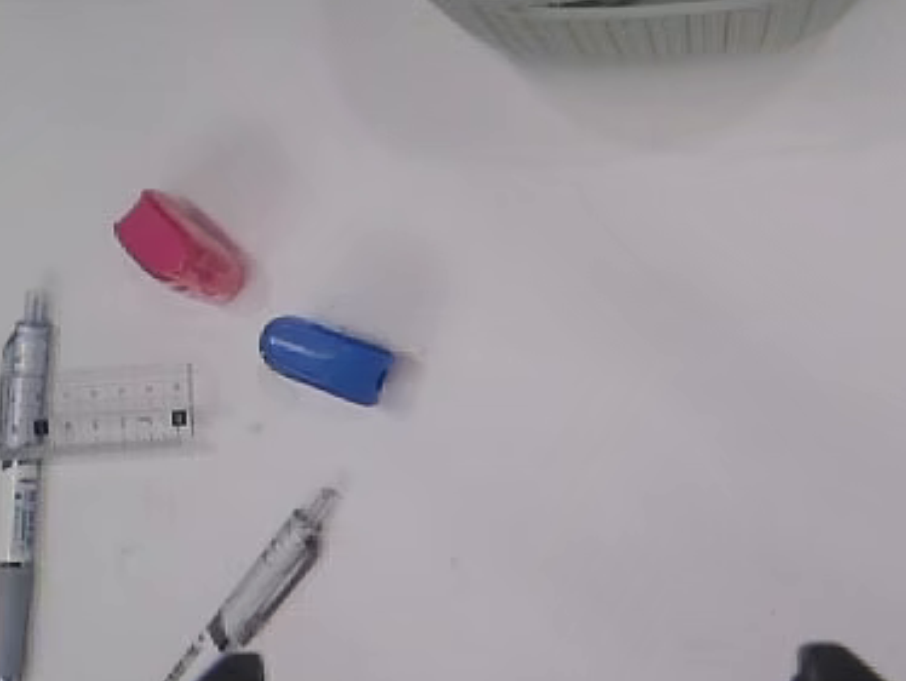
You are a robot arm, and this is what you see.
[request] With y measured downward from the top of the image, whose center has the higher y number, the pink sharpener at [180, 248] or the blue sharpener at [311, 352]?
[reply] the blue sharpener
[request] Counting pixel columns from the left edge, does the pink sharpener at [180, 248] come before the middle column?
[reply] yes
